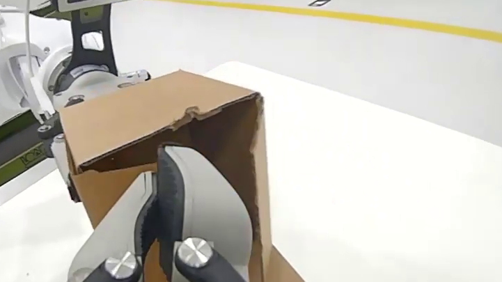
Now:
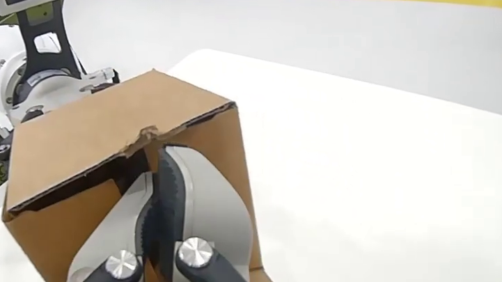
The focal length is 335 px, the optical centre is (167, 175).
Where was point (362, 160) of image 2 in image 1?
[374, 183]
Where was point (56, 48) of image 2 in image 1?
[100, 46]
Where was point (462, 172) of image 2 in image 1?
[471, 205]
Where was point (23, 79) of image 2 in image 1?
[66, 70]
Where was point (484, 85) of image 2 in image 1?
out of view
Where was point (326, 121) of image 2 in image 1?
[344, 142]
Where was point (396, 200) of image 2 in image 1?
[403, 225]
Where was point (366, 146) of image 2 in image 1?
[380, 170]
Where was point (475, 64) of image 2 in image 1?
out of view
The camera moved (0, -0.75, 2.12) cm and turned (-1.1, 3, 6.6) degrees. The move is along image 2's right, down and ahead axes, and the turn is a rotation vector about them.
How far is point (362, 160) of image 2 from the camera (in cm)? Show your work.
Match in image 1: (374, 183)
Lens distortion: too large to triangulate
Estimated depth ≈ 36.1 cm
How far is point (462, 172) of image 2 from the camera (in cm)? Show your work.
Match in image 1: (471, 205)
Lens distortion: too large to triangulate
Estimated depth ≈ 30.4 cm
